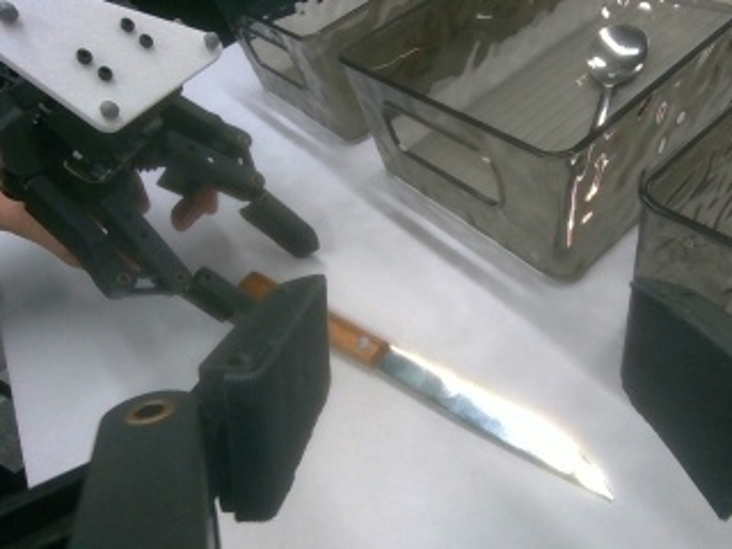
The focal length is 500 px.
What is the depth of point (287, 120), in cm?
38.4
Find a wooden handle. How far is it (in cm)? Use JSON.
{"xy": [355, 341], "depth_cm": 23.2}
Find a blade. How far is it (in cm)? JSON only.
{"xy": [497, 419], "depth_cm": 19.8}
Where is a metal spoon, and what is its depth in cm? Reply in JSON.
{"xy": [618, 51], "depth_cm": 30.0}
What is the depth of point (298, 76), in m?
0.332
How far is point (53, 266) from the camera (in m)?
0.332
